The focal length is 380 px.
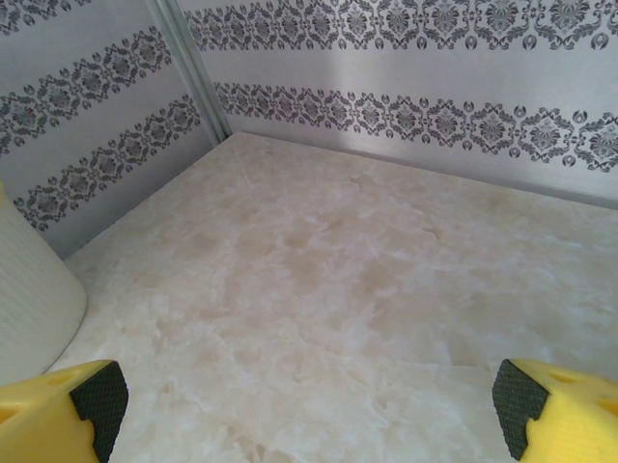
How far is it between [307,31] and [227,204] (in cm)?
29.1

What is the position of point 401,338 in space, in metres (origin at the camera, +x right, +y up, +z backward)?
(0.092, -0.103, -0.379)

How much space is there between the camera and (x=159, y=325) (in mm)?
472

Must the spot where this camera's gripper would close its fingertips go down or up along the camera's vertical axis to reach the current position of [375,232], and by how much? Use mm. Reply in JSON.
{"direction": "up", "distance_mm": 39}

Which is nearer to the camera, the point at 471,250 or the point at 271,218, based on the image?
the point at 471,250

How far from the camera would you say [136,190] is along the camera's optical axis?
76.0 centimetres

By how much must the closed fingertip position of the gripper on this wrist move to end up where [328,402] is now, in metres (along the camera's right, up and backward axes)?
(0.017, -0.120, -0.258)

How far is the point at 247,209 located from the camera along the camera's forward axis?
60.5 cm

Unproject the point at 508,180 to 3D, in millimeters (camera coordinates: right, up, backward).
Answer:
(266, 73, -505)

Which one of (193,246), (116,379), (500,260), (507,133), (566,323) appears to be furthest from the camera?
(193,246)

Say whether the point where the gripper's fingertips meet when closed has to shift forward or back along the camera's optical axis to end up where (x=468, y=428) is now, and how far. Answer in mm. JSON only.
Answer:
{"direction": "forward", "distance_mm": 213}

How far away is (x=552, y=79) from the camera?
398mm

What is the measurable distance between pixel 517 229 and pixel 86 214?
2.316ft

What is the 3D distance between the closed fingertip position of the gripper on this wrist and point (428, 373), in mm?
291

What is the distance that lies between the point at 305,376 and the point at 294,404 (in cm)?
2.9

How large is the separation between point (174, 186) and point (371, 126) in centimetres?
38.3

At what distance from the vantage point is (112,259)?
0.60 meters

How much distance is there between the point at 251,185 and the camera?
65.2 centimetres

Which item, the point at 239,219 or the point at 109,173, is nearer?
the point at 239,219

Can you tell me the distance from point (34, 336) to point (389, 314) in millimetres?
415

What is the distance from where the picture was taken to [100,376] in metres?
0.08

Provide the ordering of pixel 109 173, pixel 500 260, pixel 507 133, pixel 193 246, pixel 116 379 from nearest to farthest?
pixel 116 379 → pixel 500 260 → pixel 507 133 → pixel 193 246 → pixel 109 173

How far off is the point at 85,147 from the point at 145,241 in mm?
218

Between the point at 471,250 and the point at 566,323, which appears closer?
the point at 566,323

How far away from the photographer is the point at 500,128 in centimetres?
46.7

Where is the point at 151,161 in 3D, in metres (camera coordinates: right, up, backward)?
(-0.320, 0.150, -0.765)

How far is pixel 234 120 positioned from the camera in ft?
2.68
